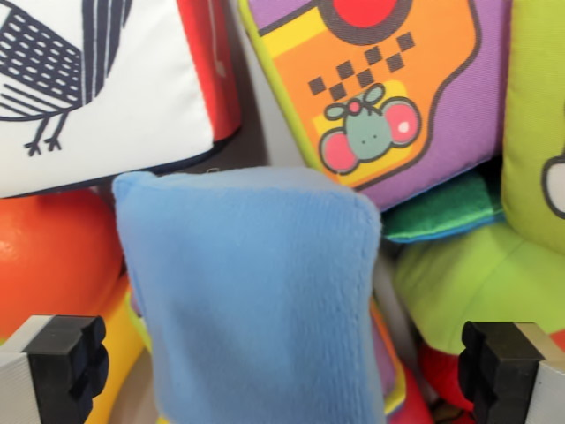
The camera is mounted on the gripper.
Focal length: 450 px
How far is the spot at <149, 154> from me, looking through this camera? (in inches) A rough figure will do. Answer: 6 in.
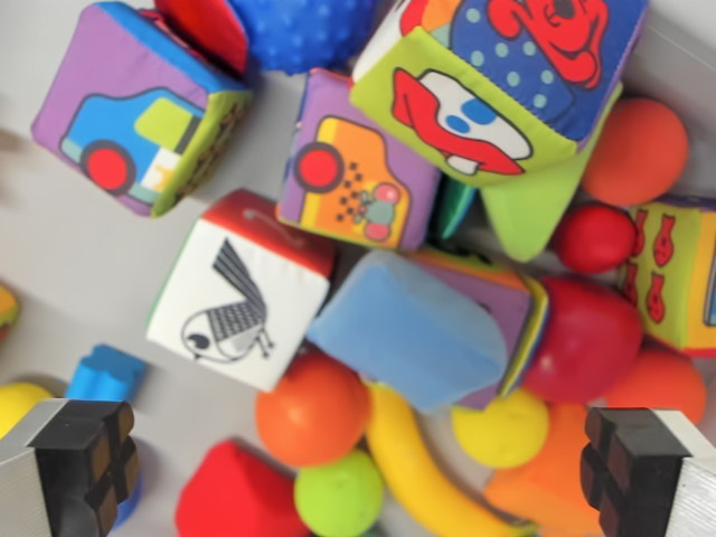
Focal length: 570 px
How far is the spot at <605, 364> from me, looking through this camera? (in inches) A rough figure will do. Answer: 13 in.
